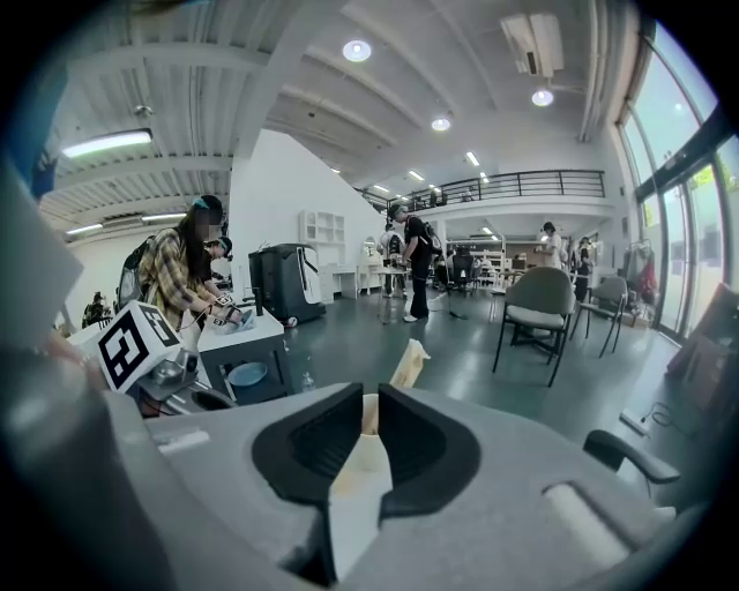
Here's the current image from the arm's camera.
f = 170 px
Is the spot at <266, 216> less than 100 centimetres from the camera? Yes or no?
no
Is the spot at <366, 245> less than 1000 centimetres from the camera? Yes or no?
yes
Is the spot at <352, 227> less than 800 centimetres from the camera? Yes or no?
yes
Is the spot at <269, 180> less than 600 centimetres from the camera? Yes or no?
yes
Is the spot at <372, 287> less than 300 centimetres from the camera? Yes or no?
no
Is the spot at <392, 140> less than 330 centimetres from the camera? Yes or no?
no
